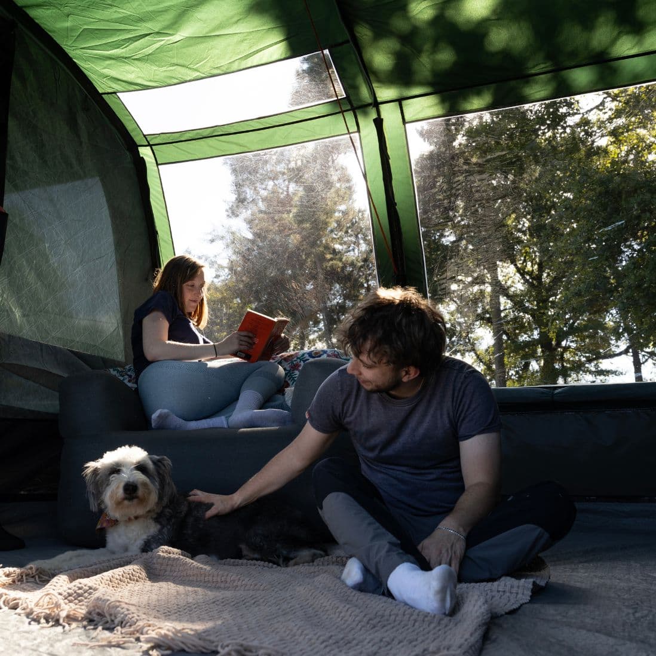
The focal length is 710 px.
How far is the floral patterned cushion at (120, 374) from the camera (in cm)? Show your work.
Opposite edges: (109, 368), (136, 388)
Actual span ≈ 18.0 cm
Span in the image = sqrt((136 - 109)^2 + (388 - 368)^2) = 34 px
Depth = focal length * actual span / span in the image = 710 * 18.0 / 34 = 375.9 cm
